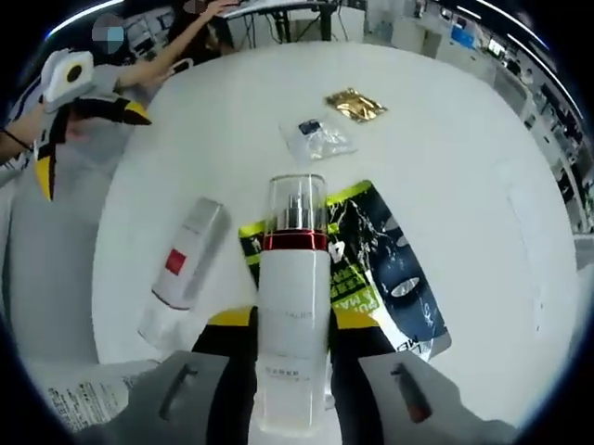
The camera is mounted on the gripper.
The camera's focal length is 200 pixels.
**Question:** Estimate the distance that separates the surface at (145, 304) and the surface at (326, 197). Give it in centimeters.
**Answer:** Approximately 19.4 cm.

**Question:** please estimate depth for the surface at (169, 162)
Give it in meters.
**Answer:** It's 0.197 m away.

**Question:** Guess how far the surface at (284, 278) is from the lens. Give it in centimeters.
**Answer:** 9.4 cm, roughly.

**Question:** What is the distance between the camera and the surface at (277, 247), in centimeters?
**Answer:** 10.0 cm, roughly.

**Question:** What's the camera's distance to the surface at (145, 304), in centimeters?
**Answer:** That's 13.4 cm.

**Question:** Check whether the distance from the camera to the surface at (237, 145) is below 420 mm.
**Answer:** Yes

